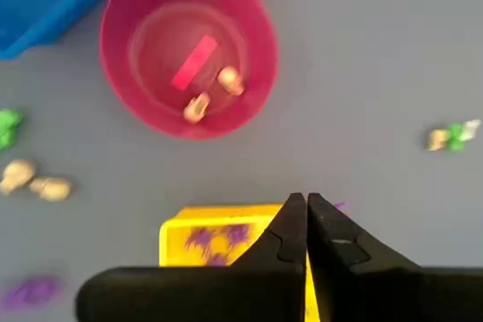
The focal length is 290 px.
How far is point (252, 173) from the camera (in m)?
0.276
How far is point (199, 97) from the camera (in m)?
0.235
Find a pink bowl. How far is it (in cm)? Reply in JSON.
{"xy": [188, 62], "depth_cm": 23.5}
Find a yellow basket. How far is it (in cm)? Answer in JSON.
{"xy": [224, 239], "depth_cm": 27.7}
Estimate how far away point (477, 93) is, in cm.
34.5
